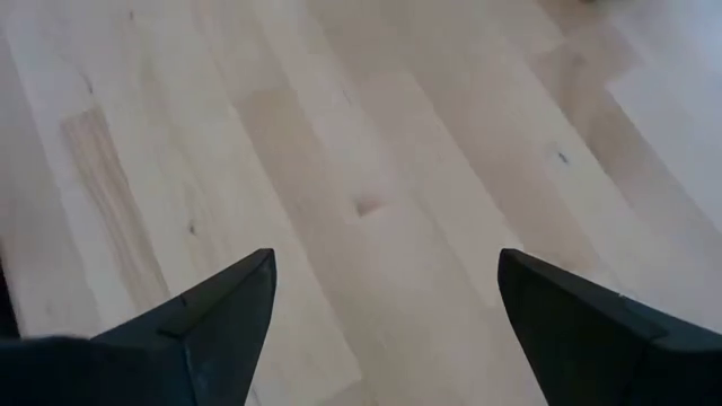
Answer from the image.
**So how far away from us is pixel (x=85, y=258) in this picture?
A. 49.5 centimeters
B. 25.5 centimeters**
B.

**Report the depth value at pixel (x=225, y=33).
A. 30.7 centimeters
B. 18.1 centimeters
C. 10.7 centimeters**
A.

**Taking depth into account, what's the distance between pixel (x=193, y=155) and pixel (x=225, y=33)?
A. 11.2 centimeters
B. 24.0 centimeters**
A.

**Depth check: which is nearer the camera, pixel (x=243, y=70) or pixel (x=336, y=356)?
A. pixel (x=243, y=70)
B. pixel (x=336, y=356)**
B.

